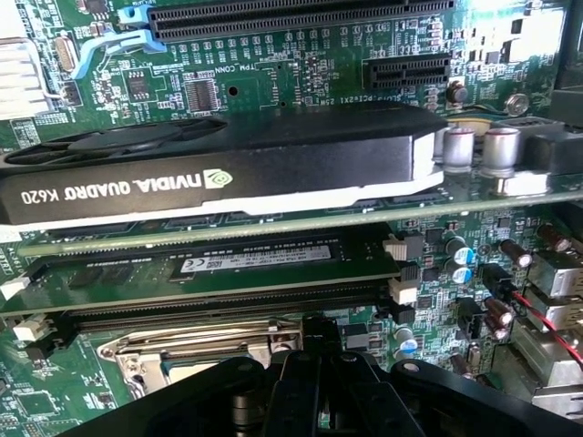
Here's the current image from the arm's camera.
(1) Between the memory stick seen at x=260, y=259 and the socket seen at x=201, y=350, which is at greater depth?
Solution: The farther one is the socket.
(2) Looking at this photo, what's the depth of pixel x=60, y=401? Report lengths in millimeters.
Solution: Pixel x=60, y=401 sits about 180 mm away.
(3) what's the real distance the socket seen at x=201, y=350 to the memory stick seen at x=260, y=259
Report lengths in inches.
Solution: Around 2.5 in, point to point.
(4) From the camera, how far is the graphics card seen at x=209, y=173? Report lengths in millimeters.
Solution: The camera is 61 mm from the graphics card seen at x=209, y=173.
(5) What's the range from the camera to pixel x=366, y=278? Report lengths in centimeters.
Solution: Around 11.5 cm.
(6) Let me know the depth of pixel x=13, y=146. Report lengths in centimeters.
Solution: Around 12.6 cm.
